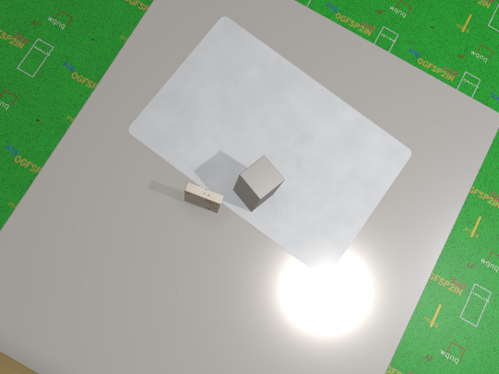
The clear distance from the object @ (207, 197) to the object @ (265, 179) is 43 mm.
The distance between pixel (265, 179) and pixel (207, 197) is 118 mm.
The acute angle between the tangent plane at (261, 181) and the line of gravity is 90 degrees.
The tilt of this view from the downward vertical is 13 degrees.
